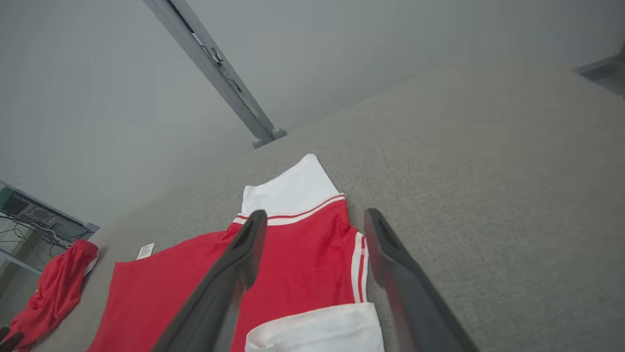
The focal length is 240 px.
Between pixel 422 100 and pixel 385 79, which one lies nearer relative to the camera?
pixel 422 100

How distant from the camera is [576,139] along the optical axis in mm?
215

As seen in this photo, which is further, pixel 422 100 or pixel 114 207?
pixel 114 207

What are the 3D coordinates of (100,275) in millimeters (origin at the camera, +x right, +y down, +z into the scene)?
(-399, 149, 439)

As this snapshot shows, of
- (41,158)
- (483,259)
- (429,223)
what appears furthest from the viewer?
(41,158)

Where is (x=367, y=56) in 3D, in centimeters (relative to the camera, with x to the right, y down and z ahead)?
(13.4, -34.2, 58.8)

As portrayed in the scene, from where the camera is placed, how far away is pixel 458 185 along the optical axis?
0.236m

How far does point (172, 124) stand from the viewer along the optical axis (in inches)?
27.82

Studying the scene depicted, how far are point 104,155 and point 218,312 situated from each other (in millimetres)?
981

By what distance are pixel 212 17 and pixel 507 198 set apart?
0.640m

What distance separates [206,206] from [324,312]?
11.41 inches

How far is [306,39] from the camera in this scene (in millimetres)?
559

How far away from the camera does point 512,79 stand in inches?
11.57

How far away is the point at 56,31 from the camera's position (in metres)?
0.507

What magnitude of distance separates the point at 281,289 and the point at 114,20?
67.9 cm

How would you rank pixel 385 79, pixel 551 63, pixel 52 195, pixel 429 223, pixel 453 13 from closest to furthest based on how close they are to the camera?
pixel 429 223 → pixel 551 63 → pixel 453 13 → pixel 385 79 → pixel 52 195

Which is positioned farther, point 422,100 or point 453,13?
point 453,13

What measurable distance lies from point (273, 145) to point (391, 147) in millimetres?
229

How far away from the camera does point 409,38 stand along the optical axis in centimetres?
55.6

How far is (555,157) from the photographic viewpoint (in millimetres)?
212

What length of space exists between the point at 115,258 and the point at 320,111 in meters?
0.597

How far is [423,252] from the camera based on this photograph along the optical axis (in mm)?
214

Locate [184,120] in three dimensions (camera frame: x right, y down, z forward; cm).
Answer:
(-37.3, -22.1, 69.7)
